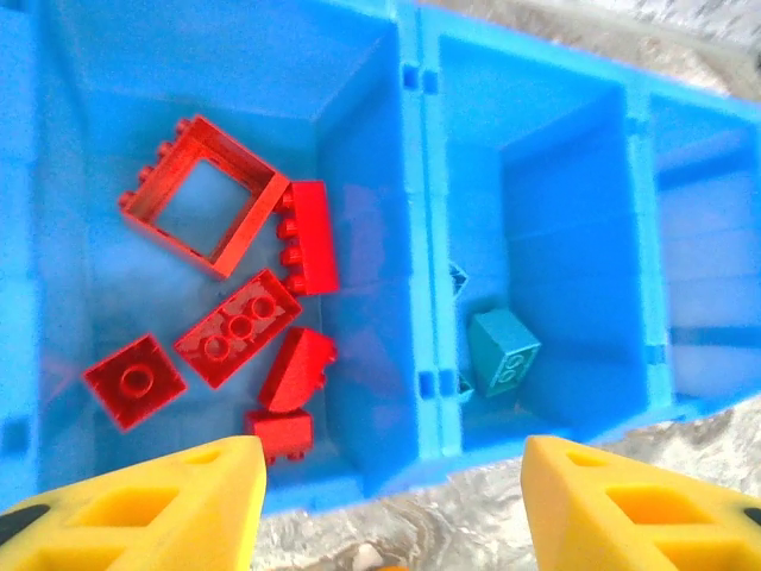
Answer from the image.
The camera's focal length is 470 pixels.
approach-axis distance from the fingertips to the red legos at (x=239, y=327): 0.146 metres
